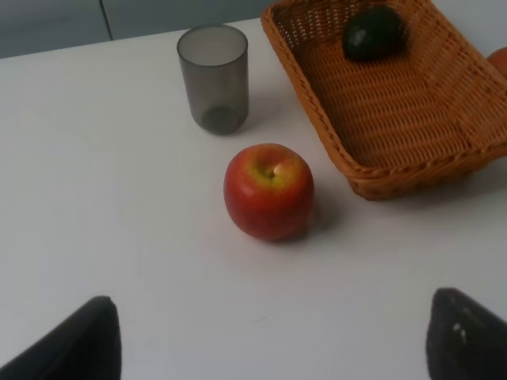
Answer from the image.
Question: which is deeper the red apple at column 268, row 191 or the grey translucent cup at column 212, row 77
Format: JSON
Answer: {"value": "grey translucent cup"}

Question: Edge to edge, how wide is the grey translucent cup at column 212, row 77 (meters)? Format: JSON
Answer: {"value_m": 0.062}

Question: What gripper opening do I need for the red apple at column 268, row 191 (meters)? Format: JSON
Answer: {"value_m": 0.074}

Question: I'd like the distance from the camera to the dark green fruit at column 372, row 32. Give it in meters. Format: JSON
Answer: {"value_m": 0.539}

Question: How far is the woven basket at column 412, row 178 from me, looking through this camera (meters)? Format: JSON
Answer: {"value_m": 0.391}

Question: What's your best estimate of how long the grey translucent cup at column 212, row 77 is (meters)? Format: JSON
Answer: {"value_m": 0.106}

